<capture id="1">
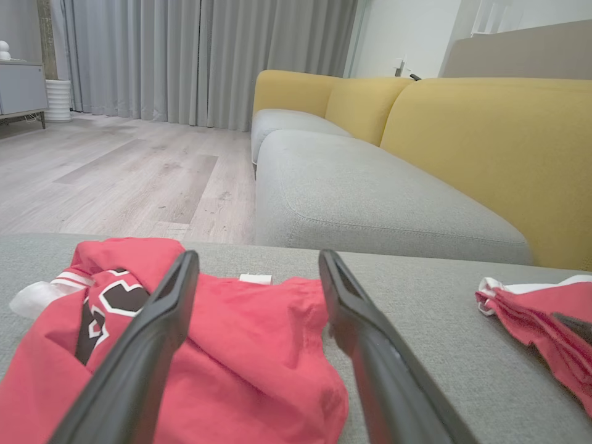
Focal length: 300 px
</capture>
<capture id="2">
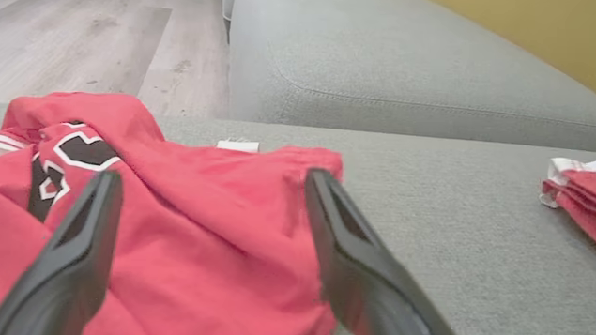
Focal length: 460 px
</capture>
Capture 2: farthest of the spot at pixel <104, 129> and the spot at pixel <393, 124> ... the spot at pixel <393, 124>
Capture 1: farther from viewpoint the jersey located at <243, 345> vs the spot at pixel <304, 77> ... the spot at pixel <304, 77>
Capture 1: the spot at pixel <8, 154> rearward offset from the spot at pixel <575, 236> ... 0.878m
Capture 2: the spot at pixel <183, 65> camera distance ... 1.533m
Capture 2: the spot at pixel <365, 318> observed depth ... 0.082m
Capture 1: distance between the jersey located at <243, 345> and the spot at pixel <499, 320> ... 0.258m
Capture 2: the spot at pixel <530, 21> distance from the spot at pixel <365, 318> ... 1.145m
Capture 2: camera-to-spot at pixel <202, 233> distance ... 0.199m
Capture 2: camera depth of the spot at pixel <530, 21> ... 1.065m
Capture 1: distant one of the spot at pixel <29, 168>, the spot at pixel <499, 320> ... the spot at pixel <29, 168>
